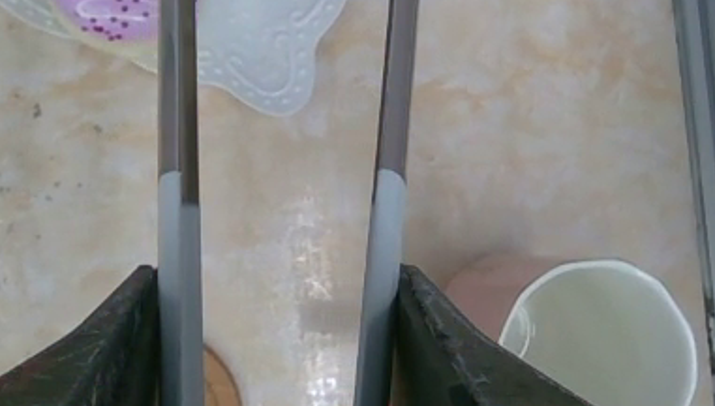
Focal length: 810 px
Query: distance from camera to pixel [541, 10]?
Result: Approx. 43.8cm.
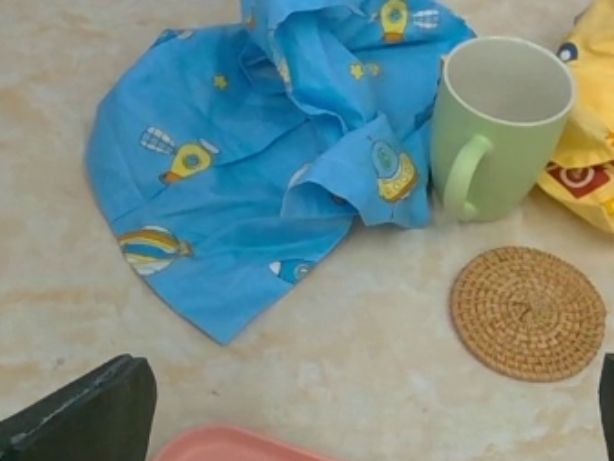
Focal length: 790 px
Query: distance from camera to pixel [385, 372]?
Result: Approx. 45.6cm.
